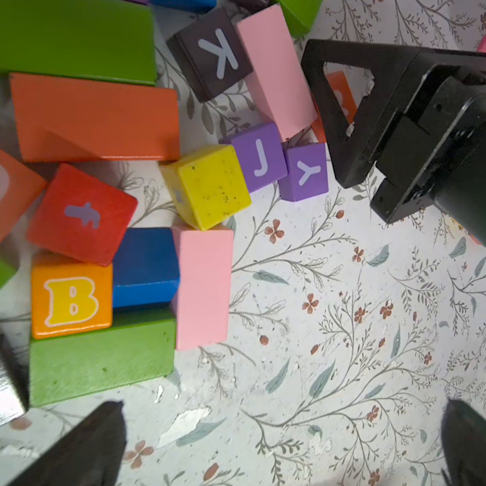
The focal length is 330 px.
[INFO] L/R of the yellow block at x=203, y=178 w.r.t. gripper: Left
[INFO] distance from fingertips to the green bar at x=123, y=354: 10.0cm
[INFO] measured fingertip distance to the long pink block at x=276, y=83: 15.1cm
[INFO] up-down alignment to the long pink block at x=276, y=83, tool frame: Up by 7.2cm
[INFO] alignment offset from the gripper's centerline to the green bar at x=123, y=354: Left by 7.9cm; down by 3.2cm
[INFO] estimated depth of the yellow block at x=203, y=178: 15.2cm
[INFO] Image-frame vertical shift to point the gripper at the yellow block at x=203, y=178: Up
